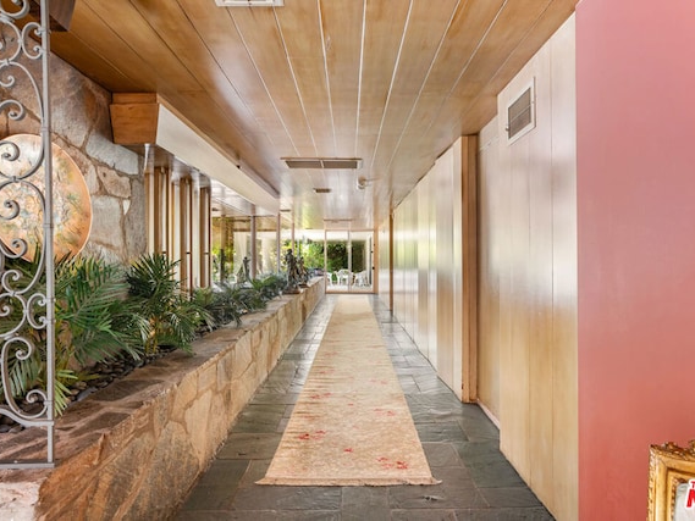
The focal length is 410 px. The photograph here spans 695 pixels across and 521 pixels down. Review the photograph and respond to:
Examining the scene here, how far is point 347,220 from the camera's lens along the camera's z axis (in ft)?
35.0

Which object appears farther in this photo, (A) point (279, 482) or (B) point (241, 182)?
(B) point (241, 182)

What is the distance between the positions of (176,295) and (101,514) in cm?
142

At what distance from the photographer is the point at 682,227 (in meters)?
1.16

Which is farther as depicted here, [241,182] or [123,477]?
[241,182]

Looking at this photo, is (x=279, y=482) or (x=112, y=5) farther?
(x=279, y=482)

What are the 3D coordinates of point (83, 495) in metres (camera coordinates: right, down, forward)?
(-0.86, 0.77, 1.35)

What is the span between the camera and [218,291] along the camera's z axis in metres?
4.22

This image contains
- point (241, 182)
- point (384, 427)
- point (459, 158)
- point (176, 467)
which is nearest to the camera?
point (176, 467)

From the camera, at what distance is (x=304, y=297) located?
757 centimetres

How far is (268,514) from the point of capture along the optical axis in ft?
6.67

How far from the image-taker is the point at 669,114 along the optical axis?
1201mm

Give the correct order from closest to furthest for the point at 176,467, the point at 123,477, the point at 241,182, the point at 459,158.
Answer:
the point at 123,477, the point at 176,467, the point at 459,158, the point at 241,182

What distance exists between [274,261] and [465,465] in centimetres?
684

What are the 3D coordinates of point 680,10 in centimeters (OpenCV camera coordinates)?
(96, -72, 116)

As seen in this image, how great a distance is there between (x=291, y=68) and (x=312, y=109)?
0.58 metres

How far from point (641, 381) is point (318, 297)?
367 inches

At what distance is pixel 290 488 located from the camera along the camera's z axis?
224 centimetres

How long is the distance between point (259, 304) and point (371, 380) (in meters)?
1.59

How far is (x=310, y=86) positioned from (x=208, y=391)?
75.9 inches

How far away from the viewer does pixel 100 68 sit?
217 centimetres

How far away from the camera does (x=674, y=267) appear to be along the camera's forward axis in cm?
119

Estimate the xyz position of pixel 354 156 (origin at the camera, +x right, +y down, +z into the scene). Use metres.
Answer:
(0.07, -1.03, 4.07)
